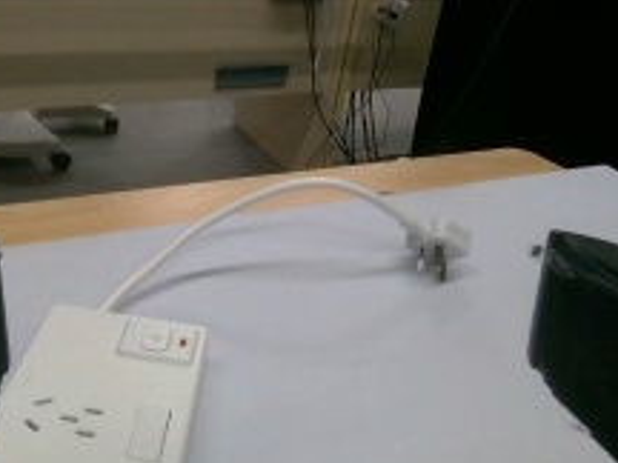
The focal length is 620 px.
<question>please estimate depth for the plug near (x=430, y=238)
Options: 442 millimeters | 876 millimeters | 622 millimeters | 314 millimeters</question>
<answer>442 millimeters</answer>
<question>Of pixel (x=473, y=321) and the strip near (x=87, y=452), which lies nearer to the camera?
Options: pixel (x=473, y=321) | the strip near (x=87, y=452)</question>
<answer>the strip near (x=87, y=452)</answer>
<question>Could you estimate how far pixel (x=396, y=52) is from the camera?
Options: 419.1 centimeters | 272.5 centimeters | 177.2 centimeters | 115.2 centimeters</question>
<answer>177.2 centimeters</answer>
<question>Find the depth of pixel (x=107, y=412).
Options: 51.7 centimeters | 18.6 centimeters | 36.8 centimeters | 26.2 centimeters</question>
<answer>26.2 centimeters</answer>
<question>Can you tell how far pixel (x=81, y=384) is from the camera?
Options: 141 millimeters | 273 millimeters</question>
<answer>273 millimeters</answer>
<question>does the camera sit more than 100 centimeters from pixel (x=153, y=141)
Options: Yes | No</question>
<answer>Yes</answer>
